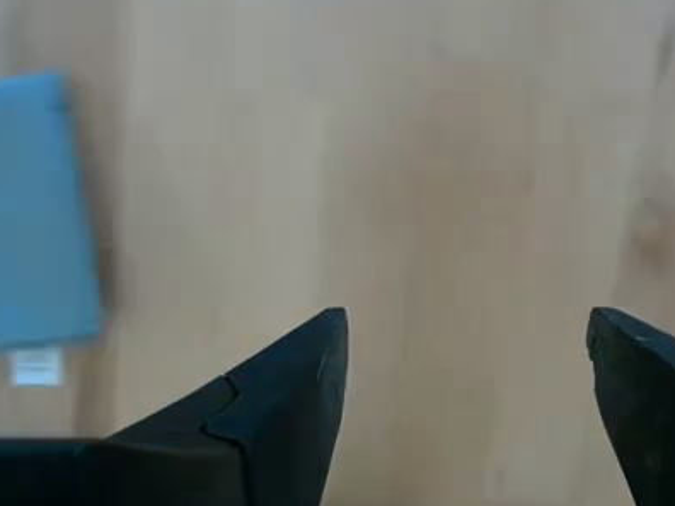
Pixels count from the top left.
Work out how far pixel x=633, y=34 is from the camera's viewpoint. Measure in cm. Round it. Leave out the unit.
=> 24
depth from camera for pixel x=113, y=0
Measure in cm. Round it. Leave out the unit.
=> 26
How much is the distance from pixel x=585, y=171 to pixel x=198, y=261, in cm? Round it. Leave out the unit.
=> 19
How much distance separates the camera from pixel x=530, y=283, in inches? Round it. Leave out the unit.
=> 10
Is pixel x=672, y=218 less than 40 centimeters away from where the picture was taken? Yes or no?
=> yes
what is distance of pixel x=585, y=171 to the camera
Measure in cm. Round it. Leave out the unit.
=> 25
